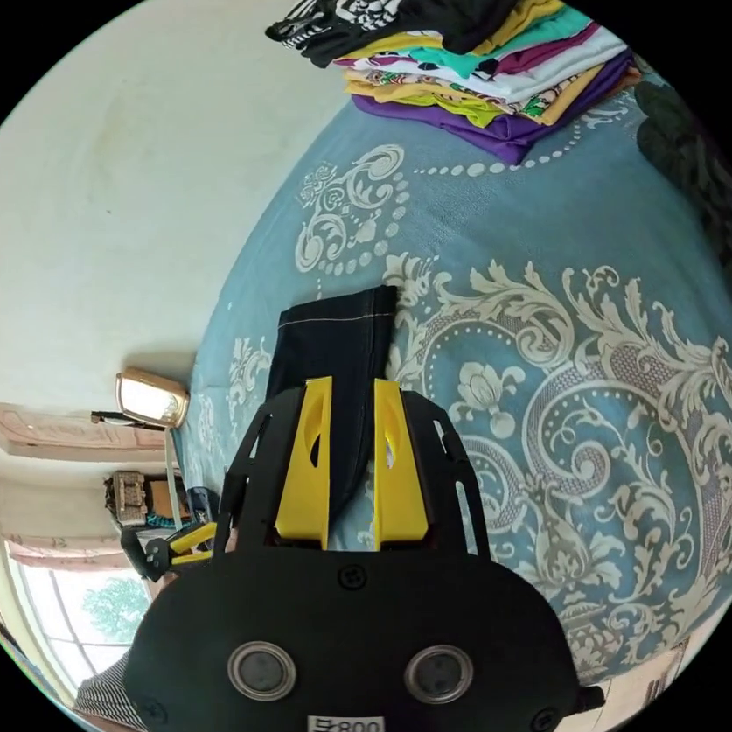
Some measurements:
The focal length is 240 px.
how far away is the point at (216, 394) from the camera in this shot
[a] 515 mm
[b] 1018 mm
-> [a] 515 mm
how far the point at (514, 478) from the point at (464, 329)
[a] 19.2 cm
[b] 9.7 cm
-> [b] 9.7 cm
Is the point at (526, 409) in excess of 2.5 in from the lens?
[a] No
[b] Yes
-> [b] Yes
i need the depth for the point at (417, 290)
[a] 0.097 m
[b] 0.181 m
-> [b] 0.181 m
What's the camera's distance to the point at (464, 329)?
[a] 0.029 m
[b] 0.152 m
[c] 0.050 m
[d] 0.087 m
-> [b] 0.152 m
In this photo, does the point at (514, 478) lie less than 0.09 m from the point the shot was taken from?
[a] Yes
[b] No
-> [b] No
